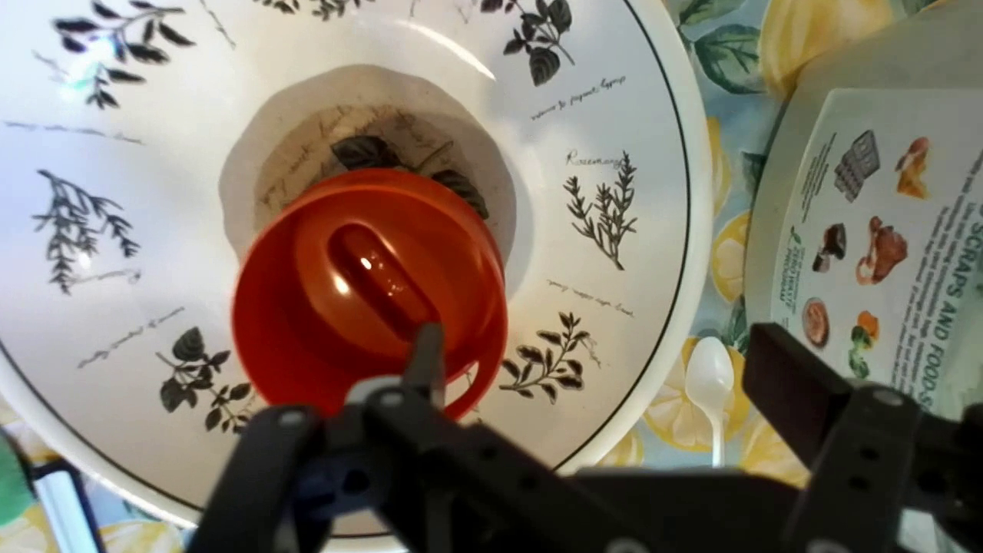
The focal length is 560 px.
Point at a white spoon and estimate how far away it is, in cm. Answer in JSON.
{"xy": [711, 376], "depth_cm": 34.5}
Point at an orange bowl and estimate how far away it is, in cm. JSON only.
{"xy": [346, 284], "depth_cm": 29.6}
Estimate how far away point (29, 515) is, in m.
0.351
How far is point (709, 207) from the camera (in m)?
0.246
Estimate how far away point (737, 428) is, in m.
0.362
